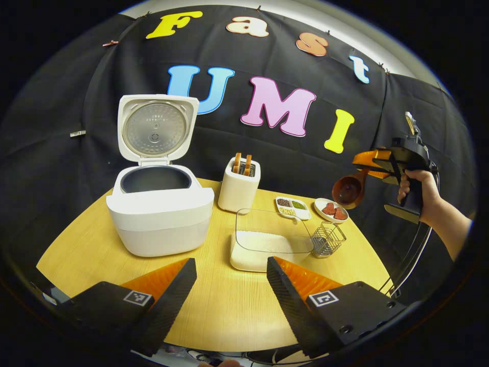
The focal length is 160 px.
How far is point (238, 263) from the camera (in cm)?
35.1
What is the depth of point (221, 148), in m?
0.766
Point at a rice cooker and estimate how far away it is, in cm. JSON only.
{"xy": [160, 216], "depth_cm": 27.1}
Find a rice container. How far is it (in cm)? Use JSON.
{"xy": [270, 244], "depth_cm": 44.6}
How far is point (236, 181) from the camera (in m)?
0.523
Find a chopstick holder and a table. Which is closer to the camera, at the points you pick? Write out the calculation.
Chopstick holder: pixel (239, 189), depth ≈ 53.6 cm
Table: pixel (218, 306), depth ≈ 25.7 cm
Depths: 25.7 < 53.6
Answer: table
